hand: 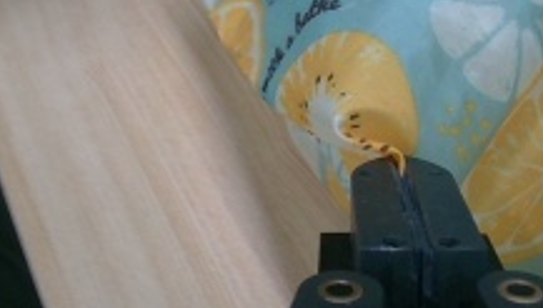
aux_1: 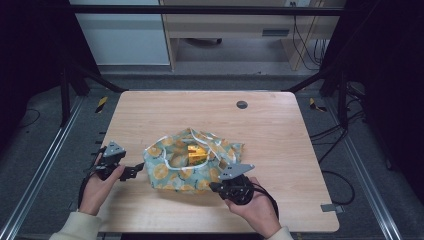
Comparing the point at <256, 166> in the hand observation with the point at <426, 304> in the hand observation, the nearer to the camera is the point at <426, 304> in the hand observation.
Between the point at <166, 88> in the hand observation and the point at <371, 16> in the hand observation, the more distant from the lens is the point at <166, 88> in the hand observation.
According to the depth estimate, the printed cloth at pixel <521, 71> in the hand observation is 13.9 cm from the camera.
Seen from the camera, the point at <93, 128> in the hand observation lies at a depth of 25.1 cm.
